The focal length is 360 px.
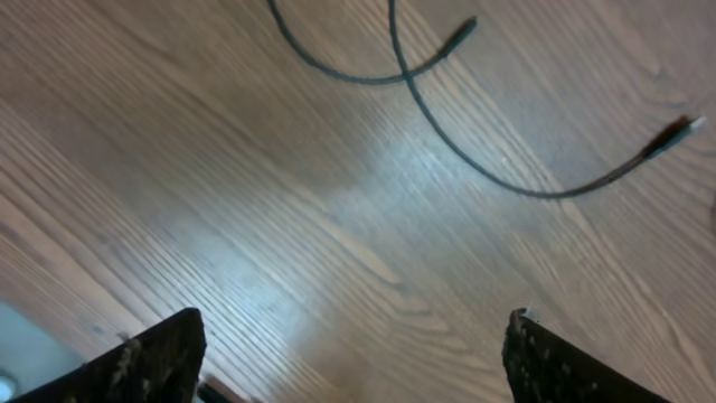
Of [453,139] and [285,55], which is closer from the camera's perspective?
[285,55]

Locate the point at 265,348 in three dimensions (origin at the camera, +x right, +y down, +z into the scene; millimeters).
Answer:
(-88, 137, 340)

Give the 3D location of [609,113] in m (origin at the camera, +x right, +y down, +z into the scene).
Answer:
(0.212, -0.075, 0.306)

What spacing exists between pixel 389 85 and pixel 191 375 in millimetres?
254

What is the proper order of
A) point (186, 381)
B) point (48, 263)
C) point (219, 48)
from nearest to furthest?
1. point (186, 381)
2. point (219, 48)
3. point (48, 263)

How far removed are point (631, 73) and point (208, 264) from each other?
1.294 ft

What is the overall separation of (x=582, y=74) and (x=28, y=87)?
0.44 m

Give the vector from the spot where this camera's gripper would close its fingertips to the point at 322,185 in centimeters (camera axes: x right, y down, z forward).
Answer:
(-3.0, -4.8, 21.3)

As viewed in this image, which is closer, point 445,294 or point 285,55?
point 285,55

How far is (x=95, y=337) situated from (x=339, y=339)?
223mm

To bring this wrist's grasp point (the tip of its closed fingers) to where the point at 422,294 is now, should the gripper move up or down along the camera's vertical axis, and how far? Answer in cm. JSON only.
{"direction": "down", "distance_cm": 5.2}

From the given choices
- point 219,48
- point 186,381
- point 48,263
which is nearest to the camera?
point 186,381

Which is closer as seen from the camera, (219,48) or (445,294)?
(219,48)

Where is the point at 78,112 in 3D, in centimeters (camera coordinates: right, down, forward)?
(-22.2, -7.1, 28.5)

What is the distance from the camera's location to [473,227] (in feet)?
1.06

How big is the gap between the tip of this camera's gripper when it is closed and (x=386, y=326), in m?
0.26

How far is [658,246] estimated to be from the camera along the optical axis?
33.6cm

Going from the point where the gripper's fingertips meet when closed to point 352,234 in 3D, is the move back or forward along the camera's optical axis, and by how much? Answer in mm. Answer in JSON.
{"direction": "forward", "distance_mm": 224}

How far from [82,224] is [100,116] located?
9.3 centimetres

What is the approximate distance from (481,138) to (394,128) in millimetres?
74

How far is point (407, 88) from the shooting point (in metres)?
0.29

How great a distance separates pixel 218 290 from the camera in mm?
325

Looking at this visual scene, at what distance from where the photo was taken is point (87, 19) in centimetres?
27.1

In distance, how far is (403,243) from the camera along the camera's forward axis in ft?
1.06

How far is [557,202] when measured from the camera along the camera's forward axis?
1.054 feet

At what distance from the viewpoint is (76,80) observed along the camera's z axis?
280 millimetres

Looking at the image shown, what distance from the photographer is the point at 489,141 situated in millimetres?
306
